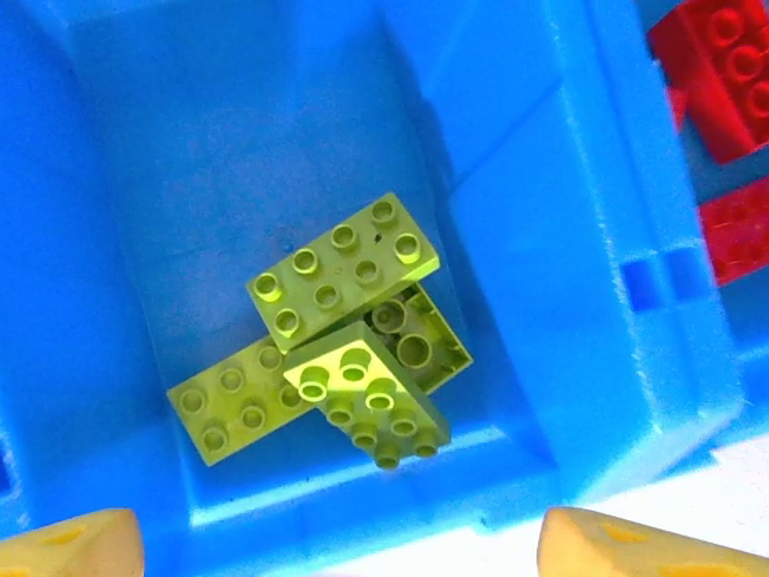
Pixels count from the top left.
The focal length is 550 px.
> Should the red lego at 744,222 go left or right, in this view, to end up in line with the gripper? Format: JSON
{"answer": "left"}
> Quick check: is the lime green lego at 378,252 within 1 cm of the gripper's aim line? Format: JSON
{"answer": false}
